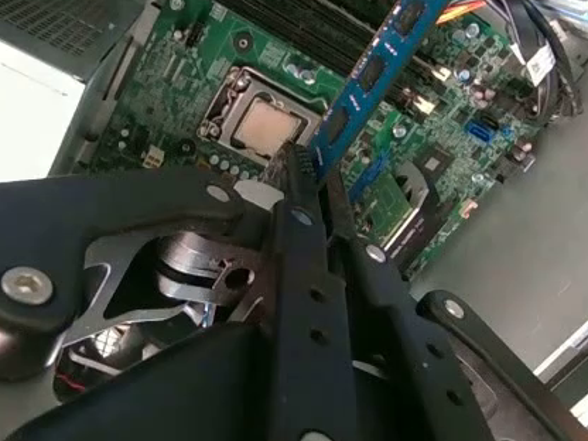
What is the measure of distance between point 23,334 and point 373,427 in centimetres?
5.1

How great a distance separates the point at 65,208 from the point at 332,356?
0.160ft

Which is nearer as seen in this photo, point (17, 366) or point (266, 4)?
point (17, 366)

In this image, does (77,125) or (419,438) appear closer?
(419,438)

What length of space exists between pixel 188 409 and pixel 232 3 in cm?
28.0

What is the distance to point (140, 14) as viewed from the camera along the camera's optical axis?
31.8 centimetres

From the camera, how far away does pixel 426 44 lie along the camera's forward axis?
0.335m

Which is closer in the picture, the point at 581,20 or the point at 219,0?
the point at 581,20

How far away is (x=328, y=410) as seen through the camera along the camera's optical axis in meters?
0.073

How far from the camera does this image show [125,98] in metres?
0.336

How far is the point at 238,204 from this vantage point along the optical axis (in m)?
0.121

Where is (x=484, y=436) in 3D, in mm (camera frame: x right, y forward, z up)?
(28, 83, -31)

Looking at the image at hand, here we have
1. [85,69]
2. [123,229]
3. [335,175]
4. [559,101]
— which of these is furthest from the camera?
[559,101]

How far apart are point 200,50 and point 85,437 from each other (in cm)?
29.4

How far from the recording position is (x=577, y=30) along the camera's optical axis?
0.291 metres

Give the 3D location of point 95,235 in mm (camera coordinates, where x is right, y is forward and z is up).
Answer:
(-32, 88, -2)

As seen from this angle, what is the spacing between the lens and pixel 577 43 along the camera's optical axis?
1.138ft

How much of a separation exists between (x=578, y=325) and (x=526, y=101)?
148mm

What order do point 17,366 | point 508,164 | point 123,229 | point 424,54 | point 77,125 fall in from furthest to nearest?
point 508,164 > point 424,54 > point 77,125 > point 123,229 > point 17,366

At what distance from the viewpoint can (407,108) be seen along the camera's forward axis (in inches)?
13.42

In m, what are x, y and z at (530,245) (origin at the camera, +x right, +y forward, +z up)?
(0.141, 0.341, -0.015)

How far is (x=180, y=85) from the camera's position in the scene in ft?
1.100

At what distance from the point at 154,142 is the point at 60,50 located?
0.150m
